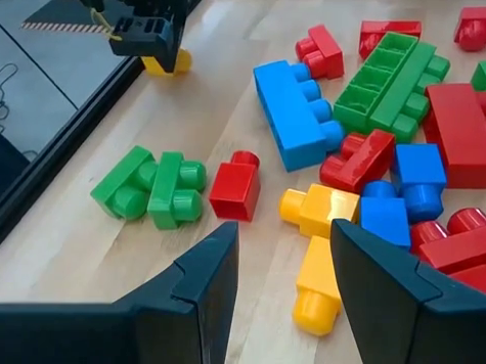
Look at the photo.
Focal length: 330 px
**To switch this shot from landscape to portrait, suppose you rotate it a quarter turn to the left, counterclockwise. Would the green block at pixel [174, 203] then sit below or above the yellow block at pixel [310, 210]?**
Below.

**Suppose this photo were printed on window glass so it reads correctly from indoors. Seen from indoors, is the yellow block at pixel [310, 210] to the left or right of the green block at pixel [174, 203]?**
Right.

